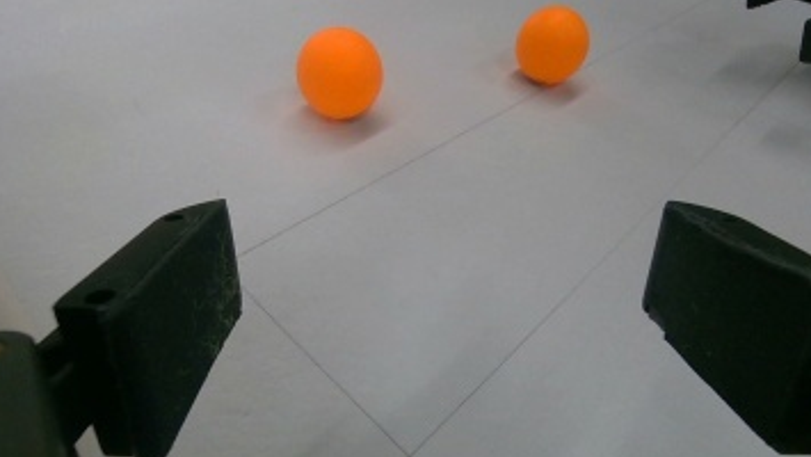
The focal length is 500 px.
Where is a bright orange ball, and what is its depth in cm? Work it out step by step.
Location: (339, 60)
Edges: (340, 28), (340, 117)
Span in pixels = 117 - 28 = 89 px
Actual span: about 3.8 cm
Distance = focal length * actual span / span in pixels = 500 * 3.8 / 89 = 21.3 cm
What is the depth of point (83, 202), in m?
0.18
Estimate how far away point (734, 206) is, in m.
0.23
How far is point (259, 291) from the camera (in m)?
0.17
